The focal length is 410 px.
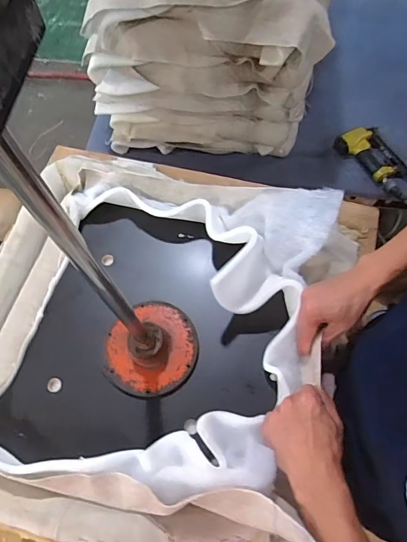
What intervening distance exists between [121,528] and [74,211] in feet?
1.611

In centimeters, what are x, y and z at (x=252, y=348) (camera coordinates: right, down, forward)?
(7.6, 11.9, 63.0)

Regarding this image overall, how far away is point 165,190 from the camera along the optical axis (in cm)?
72.9

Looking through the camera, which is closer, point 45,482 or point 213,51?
point 45,482

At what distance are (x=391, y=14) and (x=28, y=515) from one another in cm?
167.3

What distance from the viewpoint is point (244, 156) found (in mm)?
1175

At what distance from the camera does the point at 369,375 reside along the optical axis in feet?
1.724

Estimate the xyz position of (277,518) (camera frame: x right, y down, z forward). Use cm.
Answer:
(7.4, 24.7, 41.0)

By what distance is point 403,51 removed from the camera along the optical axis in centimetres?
131.0

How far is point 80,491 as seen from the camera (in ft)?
1.776

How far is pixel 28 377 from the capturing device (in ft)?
2.082

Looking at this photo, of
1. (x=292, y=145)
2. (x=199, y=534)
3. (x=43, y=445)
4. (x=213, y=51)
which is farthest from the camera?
(x=292, y=145)

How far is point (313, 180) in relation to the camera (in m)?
1.118

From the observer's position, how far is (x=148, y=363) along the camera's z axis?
61.0 cm

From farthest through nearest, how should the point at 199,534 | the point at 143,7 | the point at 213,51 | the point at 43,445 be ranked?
the point at 213,51 → the point at 143,7 → the point at 43,445 → the point at 199,534

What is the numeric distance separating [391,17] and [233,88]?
31.24 inches

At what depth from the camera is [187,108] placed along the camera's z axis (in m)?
1.046

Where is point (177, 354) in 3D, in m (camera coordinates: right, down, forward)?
(-0.039, 0.126, 0.620)

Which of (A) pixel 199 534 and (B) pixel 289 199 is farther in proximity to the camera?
(B) pixel 289 199

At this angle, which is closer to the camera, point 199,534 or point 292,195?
point 199,534

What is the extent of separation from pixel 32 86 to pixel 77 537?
2.579m

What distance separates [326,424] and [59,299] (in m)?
0.449

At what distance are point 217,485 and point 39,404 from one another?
310 mm
